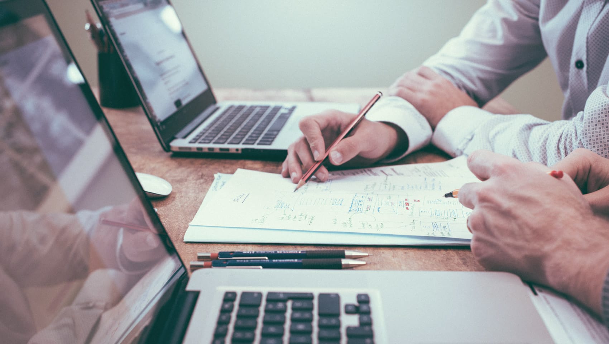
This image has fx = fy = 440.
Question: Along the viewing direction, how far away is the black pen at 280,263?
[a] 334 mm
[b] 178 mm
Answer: [a] 334 mm

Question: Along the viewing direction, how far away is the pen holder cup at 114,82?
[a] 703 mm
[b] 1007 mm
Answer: [a] 703 mm

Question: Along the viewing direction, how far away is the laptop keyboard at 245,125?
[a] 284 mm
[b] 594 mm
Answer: [b] 594 mm

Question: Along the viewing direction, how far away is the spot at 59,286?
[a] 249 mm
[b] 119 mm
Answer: [a] 249 mm

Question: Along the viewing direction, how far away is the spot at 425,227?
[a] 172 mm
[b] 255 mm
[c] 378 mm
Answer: [c] 378 mm

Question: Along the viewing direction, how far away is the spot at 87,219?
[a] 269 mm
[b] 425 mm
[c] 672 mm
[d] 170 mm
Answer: [a] 269 mm

